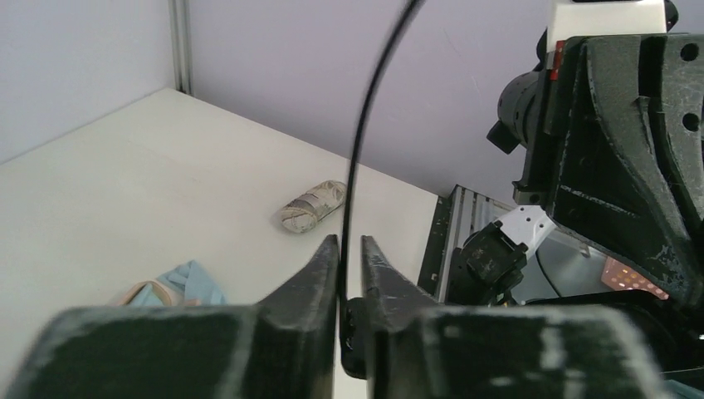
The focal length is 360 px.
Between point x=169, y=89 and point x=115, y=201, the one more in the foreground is point x=115, y=201.
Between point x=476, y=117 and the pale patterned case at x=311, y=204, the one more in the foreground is the pale patterned case at x=311, y=204.
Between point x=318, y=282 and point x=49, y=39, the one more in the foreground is point x=318, y=282.
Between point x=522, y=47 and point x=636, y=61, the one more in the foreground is point x=636, y=61.
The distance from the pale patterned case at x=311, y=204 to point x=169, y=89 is 21.0 inches.
